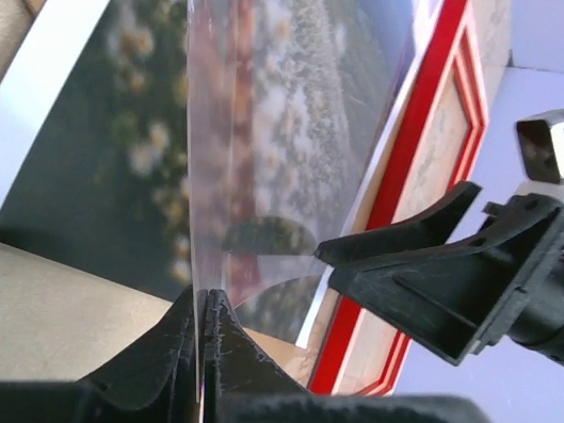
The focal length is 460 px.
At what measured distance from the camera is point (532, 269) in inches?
9.69

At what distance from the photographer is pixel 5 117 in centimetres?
12.1

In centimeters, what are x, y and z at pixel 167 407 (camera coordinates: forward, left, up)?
(5.9, 1.5, -2.6)

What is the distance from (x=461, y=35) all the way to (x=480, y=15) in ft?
0.552

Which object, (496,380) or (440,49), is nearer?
(440,49)

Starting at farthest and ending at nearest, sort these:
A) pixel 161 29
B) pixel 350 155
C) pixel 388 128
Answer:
1. pixel 388 128
2. pixel 350 155
3. pixel 161 29

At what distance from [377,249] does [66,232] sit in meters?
0.225

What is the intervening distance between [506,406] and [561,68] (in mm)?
585

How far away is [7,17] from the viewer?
0.116 metres

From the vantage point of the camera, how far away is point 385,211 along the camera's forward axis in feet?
1.391

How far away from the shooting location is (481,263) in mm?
254

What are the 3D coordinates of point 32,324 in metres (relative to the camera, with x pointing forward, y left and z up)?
(0.150, 0.087, -0.039)

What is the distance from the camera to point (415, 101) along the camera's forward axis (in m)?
0.424

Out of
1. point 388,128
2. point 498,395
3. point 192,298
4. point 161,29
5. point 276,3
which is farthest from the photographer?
point 498,395

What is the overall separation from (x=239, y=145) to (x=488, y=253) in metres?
0.142

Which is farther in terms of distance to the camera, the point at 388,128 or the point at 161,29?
the point at 388,128

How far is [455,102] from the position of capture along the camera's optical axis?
0.584m

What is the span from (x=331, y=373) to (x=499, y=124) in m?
0.675

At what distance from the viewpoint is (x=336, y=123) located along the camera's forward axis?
1.000 ft

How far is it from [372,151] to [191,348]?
0.310 m

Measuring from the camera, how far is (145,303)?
197mm

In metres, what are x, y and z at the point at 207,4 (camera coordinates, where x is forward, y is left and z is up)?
(0.174, 0.029, 0.079)

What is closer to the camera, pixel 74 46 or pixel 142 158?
pixel 74 46
